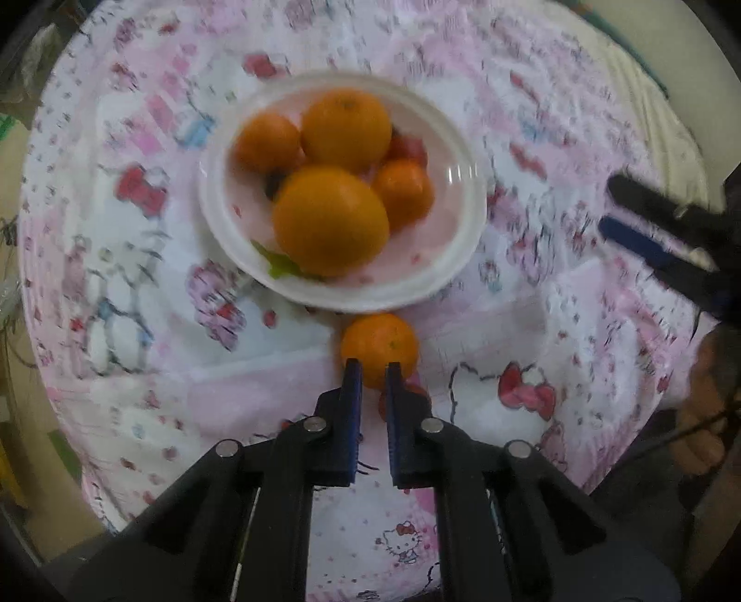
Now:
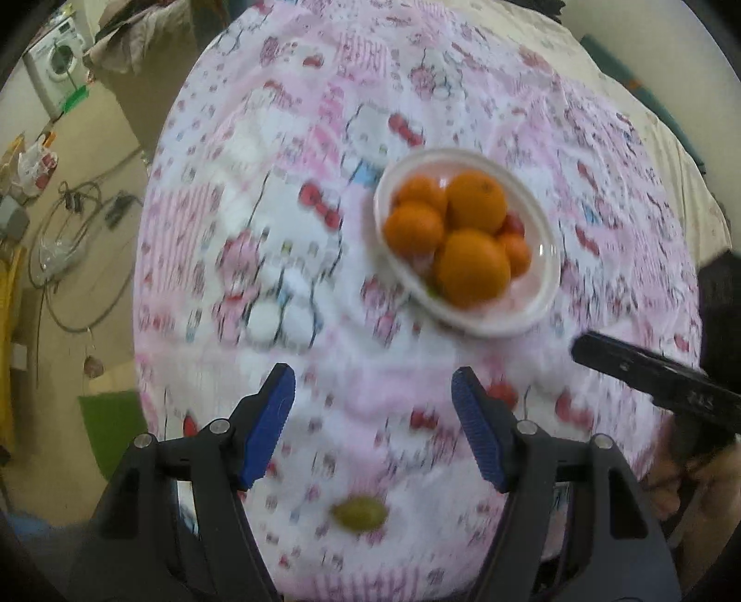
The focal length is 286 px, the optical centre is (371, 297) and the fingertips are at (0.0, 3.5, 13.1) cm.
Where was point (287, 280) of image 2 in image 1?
[110, 290]
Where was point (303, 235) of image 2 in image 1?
[119, 233]
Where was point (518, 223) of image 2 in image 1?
[417, 147]
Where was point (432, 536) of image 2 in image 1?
[347, 559]
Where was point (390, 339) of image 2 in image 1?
[234, 338]
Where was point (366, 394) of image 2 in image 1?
[213, 412]
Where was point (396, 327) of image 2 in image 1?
[240, 321]
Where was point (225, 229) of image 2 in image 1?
[64, 247]
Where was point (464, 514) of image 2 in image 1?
[381, 535]
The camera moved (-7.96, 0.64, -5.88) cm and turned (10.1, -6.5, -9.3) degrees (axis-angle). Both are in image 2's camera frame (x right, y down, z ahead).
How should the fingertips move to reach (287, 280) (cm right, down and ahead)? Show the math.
In image 1: (110, 290)
Lens distortion: too large to triangulate
Depth ≈ 18.8 cm
Right of the camera ≈ -5.7 cm
Down from the camera ≈ -1.1 cm
Offset = (right, down, depth) − fingertips = (-5.7, -1.1, 18.8) − (0.0, 3.5, 13.1) = (-5.7, -4.6, 5.7) cm
Would closing now pinch that exact spot? no
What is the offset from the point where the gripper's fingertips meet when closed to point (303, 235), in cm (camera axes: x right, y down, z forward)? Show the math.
In image 1: (119, 233)
Lens distortion: too large to triangulate
Depth ≈ 19.8 cm
Right of the camera ≈ -4.9 cm
Down from the camera ≈ -4.4 cm
Offset = (right, down, depth) − fingertips = (-4.9, -4.4, 19.8) − (0.0, 3.5, 13.1) = (-4.9, -7.9, 6.7) cm
Would closing now pinch that exact spot? no
